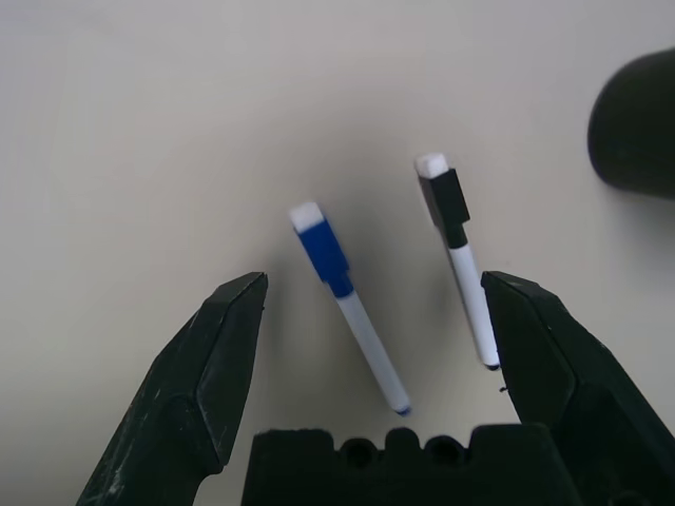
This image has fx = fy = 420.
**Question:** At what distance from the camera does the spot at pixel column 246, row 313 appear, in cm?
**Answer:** 10.8 cm.

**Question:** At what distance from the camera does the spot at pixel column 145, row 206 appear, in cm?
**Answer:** 14.9 cm.

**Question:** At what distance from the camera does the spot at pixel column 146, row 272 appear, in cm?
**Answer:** 15.6 cm.

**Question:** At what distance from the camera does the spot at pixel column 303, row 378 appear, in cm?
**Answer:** 18.7 cm.

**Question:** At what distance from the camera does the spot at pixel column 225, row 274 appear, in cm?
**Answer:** 16.4 cm.

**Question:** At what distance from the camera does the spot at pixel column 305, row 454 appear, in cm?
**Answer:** 6.0 cm.

